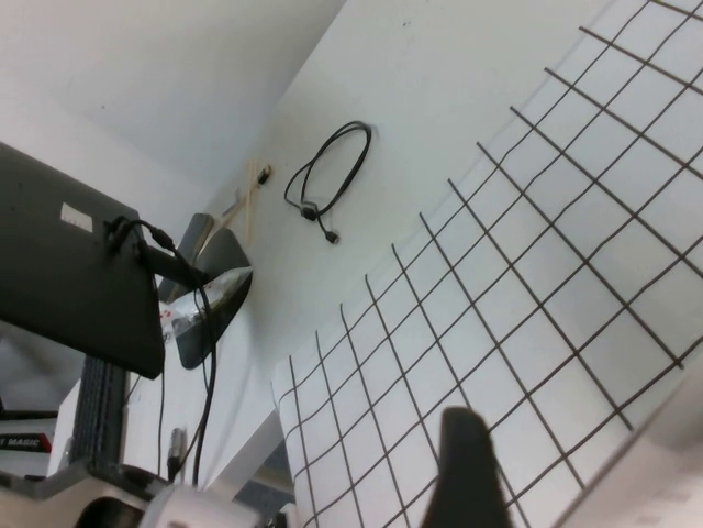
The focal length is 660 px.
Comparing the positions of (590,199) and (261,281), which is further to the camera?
(261,281)

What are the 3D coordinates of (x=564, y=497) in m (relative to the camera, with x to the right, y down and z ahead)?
(0.115, 0.118, 0.361)

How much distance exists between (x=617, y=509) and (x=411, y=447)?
162 mm

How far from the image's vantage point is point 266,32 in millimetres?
1032

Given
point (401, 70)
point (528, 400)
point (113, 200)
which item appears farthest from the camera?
point (113, 200)

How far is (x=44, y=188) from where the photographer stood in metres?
0.83

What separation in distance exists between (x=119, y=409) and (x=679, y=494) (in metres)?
0.85

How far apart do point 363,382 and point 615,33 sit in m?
0.33

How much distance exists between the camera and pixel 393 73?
76.7 cm

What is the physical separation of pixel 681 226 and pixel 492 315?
13.5 centimetres

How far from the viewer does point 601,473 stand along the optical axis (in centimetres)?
35.1

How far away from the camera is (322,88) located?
937 mm

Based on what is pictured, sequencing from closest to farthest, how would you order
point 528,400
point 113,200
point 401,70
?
point 528,400 < point 401,70 < point 113,200

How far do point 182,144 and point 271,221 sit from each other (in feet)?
1.04

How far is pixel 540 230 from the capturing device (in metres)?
0.46

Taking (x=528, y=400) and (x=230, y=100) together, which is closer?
(x=528, y=400)

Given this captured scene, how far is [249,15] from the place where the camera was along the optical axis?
1.01m

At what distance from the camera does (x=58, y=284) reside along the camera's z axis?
0.67 metres

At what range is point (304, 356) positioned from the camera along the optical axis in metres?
0.65

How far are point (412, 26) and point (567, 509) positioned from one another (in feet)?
1.94

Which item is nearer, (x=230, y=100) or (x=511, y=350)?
(x=511, y=350)

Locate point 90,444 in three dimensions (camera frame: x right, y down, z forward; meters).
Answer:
(-0.367, 0.236, 0.952)

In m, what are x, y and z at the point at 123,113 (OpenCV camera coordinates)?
(-0.353, -0.257, 1.048)
